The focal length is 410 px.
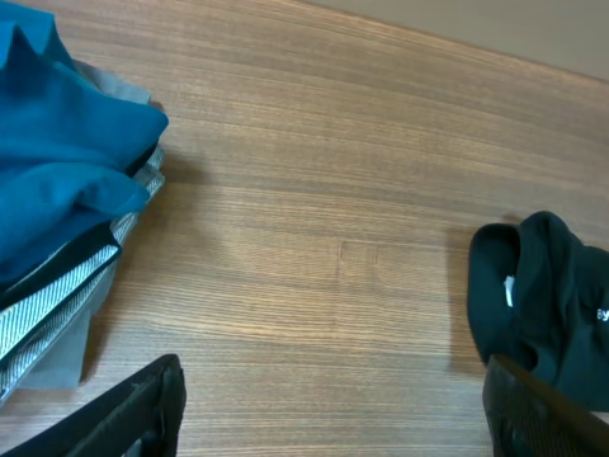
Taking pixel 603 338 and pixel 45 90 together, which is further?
pixel 603 338

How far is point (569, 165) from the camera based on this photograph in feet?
1.579

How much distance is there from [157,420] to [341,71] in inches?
17.29

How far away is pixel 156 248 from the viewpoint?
0.374m

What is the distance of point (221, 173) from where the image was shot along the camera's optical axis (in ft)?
1.325

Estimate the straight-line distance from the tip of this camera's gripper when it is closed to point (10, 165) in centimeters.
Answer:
22.2

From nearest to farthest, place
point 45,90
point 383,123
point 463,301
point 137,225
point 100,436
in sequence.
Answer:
point 100,436
point 45,90
point 137,225
point 463,301
point 383,123

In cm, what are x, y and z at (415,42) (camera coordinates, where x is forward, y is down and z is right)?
(49.1, -22.6, 13.6)

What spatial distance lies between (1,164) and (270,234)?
0.213 m

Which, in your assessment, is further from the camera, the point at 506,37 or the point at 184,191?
the point at 506,37

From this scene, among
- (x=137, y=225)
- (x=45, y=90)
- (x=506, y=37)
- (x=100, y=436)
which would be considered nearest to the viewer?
(x=100, y=436)

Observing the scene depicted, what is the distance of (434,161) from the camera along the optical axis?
44.9 cm

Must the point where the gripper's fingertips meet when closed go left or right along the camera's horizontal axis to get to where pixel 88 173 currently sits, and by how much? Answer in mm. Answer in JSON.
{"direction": "left", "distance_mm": 124}

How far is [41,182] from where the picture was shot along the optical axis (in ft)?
0.721

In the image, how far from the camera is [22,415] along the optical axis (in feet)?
1.061

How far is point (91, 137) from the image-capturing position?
27.5 centimetres

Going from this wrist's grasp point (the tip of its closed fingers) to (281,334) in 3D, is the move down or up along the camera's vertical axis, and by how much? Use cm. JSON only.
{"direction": "down", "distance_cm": 6.1}

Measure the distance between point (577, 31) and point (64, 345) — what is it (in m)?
0.615

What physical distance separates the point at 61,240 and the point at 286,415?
0.220 meters

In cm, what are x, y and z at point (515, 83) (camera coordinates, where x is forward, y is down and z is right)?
(50.3, -18.5, 27.0)

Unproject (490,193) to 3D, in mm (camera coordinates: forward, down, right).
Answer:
(450, -39, 210)

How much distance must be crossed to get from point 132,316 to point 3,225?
166 millimetres

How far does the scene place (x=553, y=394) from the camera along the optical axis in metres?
0.069

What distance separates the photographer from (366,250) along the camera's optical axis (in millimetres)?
406

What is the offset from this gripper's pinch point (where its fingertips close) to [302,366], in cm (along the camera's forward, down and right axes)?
(27.1, 8.8, -0.8)

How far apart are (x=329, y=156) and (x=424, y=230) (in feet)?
0.412

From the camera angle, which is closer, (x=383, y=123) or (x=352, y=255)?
(x=352, y=255)
